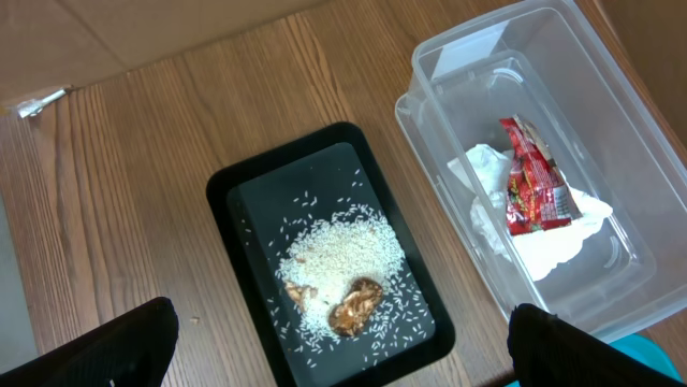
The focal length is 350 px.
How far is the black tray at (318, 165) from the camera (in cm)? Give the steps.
Physical span ~ 20.1 cm
Edges: (245, 300), (410, 233)
Apparent span = sqrt((410 - 245)**2 + (300 - 233)**2) = 178 px
Depth = focal length * physical span / apparent span = 350 * 20.1 / 178 = 39.5 cm
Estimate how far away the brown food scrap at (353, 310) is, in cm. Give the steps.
Physical span ~ 6.8 cm
Edges: (339, 333), (372, 280)
Apparent span = sqrt((372 - 339)**2 + (333 - 280)**2) = 62 px
Depth = focal length * physical span / apparent span = 350 * 6.8 / 62 = 38.4 cm
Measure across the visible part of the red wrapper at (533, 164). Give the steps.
Physical span ~ 12.4 cm
Edges: (526, 122), (545, 229)
Apparent span = sqrt((545 - 526)**2 + (229 - 122)**2) = 109 px
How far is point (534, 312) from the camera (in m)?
0.09
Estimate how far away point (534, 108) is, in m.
0.45
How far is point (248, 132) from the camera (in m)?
0.43
